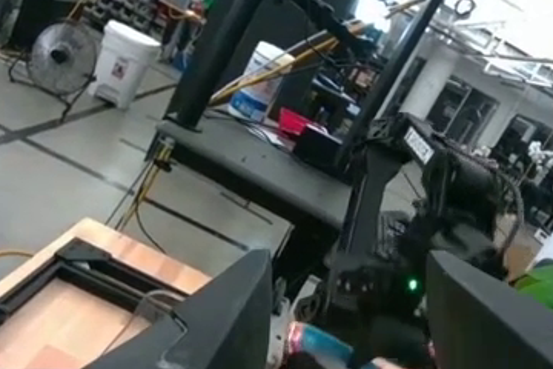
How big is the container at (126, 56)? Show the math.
Physical size: about 55.6 cm
Edges: (102, 97), (135, 31)
Size in pixels = sqrt((135 - 102)^2 + (97 - 31)^2) = 74 px
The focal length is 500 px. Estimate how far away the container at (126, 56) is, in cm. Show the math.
Distance from the camera = focal length * physical size / size in pixels = 500 * 55.6 / 74 = 375.7 cm
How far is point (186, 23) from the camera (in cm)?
471.3
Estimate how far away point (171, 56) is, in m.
4.83
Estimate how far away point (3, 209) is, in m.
2.18
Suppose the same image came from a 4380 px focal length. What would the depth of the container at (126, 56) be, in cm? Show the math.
Distance from the camera = focal length * physical size / size in pixels = 4380 * 55.6 / 74 = 3290.9 cm
